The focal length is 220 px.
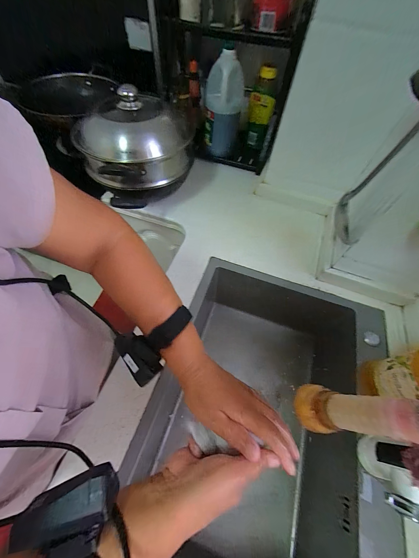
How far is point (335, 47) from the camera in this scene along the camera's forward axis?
44.4cm

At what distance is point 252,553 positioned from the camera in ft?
1.402

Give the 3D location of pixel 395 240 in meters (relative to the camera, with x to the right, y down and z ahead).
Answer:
(0.365, -0.076, 0.426)

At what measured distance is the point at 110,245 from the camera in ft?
0.816

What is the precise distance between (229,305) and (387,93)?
627 mm

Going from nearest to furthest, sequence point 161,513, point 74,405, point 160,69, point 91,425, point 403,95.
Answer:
point 161,513 → point 74,405 → point 91,425 → point 403,95 → point 160,69

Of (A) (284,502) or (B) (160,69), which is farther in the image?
(B) (160,69)

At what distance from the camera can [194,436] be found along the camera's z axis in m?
0.252

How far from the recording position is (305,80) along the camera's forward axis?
494 mm

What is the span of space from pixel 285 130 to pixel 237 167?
20.9 centimetres

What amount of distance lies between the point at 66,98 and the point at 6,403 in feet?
3.426

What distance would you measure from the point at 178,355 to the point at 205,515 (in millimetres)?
143

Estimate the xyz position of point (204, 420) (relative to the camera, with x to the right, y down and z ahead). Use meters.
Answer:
(-0.005, 0.164, 0.252)

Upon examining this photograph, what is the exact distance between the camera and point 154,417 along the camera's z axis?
39.8 centimetres

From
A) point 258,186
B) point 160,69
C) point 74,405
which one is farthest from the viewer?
point 160,69

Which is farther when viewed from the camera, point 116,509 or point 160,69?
point 160,69

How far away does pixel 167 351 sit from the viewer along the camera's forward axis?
0.884 ft

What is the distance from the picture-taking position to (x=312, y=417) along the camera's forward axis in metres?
0.221

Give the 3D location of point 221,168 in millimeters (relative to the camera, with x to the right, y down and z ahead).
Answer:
(44, -399, 783)

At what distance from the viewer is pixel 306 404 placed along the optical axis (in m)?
0.229

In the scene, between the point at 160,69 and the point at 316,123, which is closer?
the point at 316,123

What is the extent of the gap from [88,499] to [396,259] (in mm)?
603

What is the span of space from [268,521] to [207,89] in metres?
1.147
